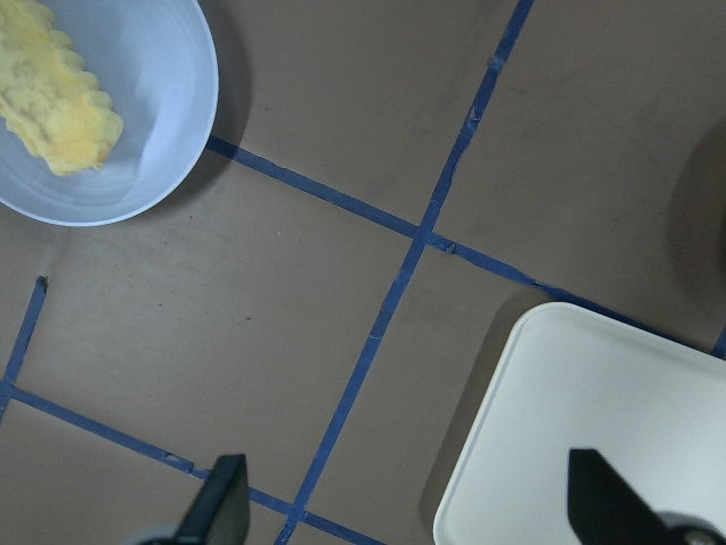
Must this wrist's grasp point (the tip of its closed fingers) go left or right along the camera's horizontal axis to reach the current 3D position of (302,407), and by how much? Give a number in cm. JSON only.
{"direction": "left", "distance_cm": 6.0}

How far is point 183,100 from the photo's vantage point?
0.375 m

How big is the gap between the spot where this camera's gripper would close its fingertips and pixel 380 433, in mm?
253

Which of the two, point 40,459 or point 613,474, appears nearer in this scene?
point 613,474

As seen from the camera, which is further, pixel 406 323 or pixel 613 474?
pixel 406 323

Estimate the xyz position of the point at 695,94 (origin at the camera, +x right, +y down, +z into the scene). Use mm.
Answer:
(233, -125, 370)

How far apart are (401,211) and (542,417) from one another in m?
0.188

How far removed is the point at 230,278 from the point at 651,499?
1.187ft

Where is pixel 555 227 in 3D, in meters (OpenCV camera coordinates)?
(0.138, -0.033, 0.383)

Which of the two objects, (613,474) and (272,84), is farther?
(272,84)

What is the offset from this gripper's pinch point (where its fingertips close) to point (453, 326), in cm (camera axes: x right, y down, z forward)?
(5.4, -1.8, 23.3)

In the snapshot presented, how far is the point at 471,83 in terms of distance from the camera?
0.373 m

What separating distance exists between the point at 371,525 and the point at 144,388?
0.205 m

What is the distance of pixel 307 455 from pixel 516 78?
31.8cm

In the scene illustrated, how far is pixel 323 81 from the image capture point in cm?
37.5

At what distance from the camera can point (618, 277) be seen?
0.386m

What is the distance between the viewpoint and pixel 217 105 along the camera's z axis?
1.168 ft

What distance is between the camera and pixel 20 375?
1.333 feet

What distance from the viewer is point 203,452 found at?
40.9 cm

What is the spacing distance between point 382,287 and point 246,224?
11.1cm

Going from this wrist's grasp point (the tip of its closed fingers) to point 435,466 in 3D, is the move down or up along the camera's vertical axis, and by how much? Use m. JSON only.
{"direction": "down", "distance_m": 0.091}

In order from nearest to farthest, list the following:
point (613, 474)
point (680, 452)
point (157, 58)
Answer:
1. point (613, 474)
2. point (157, 58)
3. point (680, 452)

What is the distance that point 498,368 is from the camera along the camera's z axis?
390 millimetres

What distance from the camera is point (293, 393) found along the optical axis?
0.402m

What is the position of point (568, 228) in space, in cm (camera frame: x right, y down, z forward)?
(14.8, -3.2, 38.3)

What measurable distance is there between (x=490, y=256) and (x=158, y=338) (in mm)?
257

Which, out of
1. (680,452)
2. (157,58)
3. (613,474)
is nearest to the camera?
(613,474)
